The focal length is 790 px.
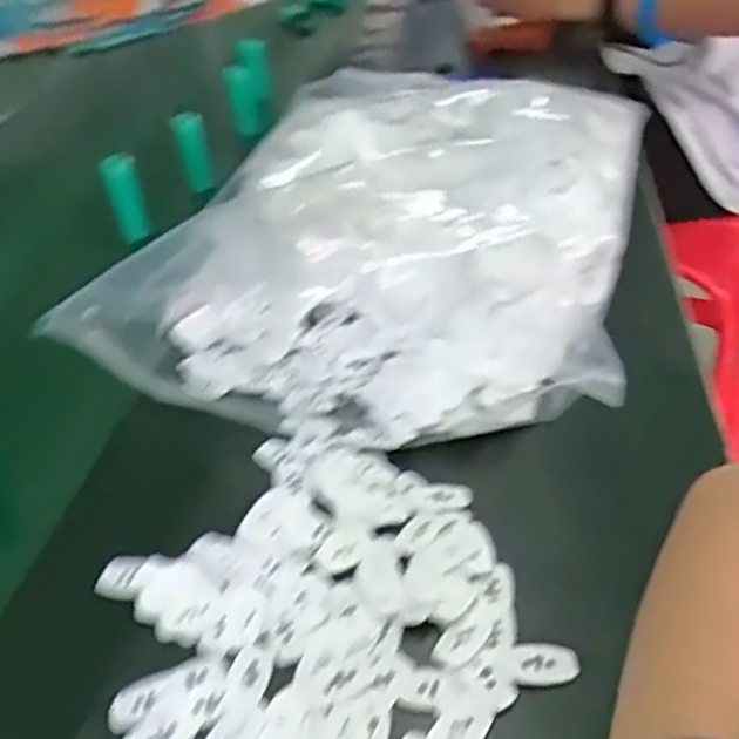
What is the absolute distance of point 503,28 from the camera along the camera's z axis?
1019mm

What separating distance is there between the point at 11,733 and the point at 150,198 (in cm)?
105.9

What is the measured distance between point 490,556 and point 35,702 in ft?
0.686

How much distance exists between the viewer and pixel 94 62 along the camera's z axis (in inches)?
46.90

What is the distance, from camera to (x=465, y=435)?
0.428 m

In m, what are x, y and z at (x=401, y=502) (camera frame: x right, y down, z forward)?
(0.016, 0.067, 0.398)

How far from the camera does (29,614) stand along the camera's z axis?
35.7 centimetres

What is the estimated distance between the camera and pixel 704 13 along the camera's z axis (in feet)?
2.966

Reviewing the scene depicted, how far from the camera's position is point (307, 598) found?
355mm

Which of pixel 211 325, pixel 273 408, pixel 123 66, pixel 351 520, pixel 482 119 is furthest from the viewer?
pixel 123 66

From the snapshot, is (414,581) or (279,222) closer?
(414,581)

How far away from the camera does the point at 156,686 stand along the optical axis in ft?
1.069

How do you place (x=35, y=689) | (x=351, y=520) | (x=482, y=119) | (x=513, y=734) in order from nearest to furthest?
1. (x=513, y=734)
2. (x=35, y=689)
3. (x=351, y=520)
4. (x=482, y=119)

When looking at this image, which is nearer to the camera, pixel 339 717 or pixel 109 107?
pixel 339 717

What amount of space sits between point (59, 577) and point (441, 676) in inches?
7.29

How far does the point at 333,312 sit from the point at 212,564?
0.604 feet

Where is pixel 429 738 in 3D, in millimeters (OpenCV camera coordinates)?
(23, 142, 303)

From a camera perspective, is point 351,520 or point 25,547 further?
point 25,547

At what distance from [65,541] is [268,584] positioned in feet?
0.375

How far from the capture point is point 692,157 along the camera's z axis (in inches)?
40.05

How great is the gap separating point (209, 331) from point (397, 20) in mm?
869

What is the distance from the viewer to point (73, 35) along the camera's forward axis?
1186 millimetres

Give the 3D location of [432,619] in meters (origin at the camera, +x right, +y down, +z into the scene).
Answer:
(0.027, 0.109, 0.343)
